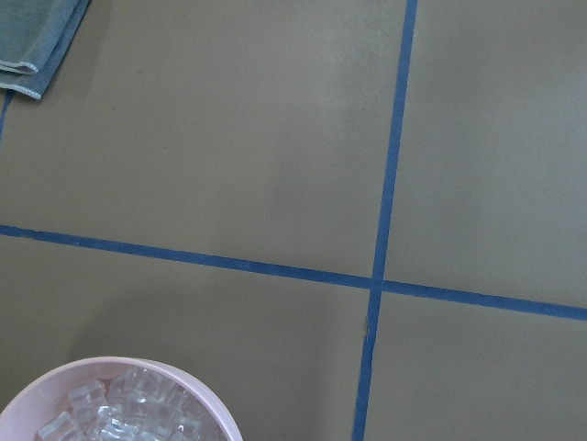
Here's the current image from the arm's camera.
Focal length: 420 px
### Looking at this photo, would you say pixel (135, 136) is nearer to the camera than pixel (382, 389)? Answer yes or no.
no

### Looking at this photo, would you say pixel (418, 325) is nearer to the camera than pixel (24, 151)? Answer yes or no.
yes

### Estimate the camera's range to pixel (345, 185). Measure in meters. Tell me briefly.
The camera is separated from pixel (345, 185) by 0.39 m.

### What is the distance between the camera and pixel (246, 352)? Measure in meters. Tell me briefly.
Seen from the camera, pixel (246, 352) lies at a depth of 0.38 m.

